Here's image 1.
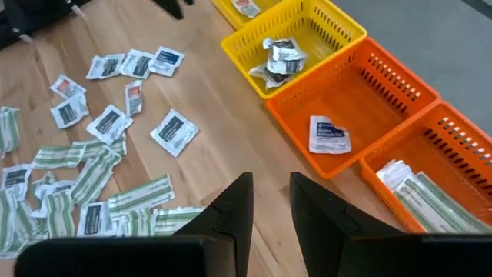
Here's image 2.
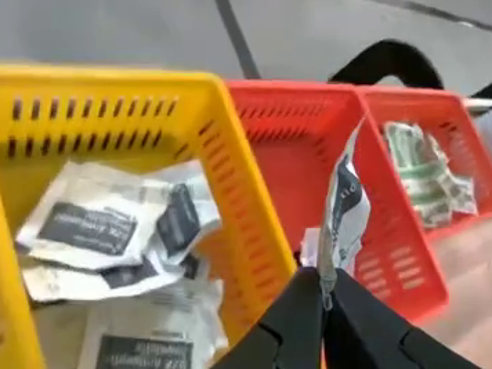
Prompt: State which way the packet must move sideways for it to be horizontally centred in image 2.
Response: right

